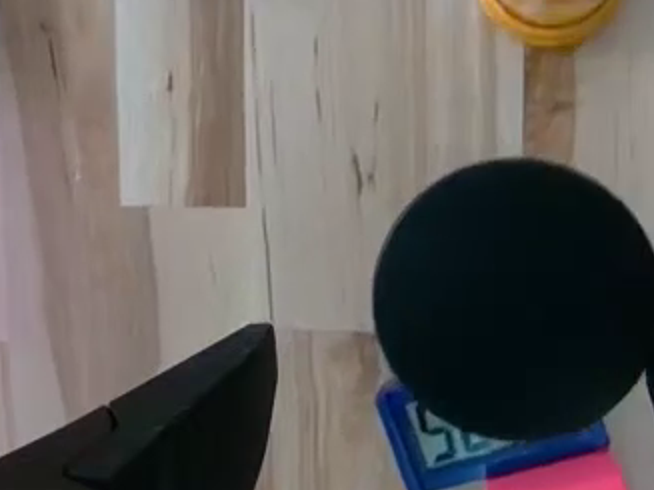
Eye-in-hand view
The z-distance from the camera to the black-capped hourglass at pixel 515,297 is 0.10 meters.
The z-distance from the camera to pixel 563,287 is 0.10 meters.
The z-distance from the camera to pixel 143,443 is 0.07 meters.
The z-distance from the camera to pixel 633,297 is 0.09 meters.
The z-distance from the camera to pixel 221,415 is 0.08 meters.
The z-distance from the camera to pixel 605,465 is 0.17 meters.
